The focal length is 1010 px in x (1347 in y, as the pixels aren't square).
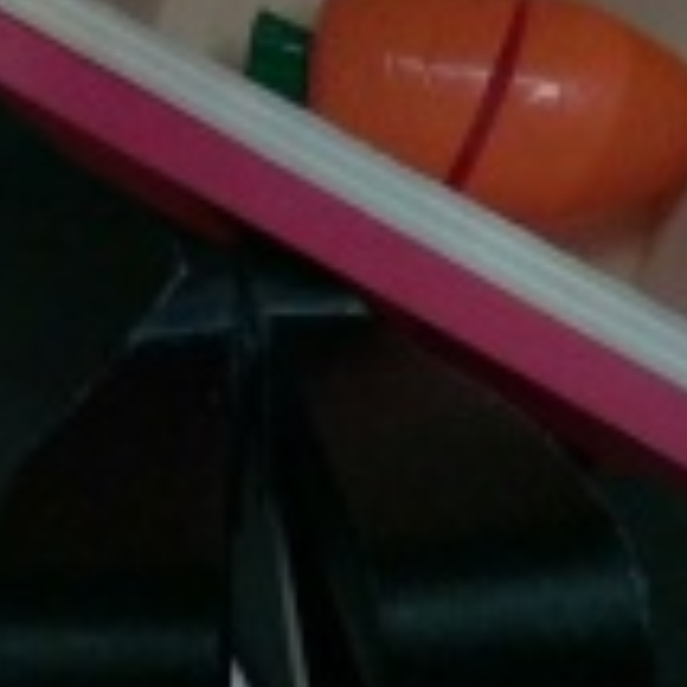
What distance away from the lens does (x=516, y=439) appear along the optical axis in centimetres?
9.3

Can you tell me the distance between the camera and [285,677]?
8.88 inches

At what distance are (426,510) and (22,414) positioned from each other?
15.5 cm

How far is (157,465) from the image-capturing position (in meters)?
0.089

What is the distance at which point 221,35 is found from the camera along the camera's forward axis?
22.0cm

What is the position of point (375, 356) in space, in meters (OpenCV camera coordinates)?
(0.003, 0.001, 0.107)

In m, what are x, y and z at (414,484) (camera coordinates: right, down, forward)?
(0.006, 0.009, 0.088)

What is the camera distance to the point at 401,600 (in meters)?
0.077

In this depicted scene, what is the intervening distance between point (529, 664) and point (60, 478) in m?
0.039

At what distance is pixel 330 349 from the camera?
0.354ft

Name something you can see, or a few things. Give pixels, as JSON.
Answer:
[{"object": "orange toy", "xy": [478, 86]}]

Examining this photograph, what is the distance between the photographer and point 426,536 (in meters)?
0.082

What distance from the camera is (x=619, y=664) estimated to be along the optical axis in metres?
0.078
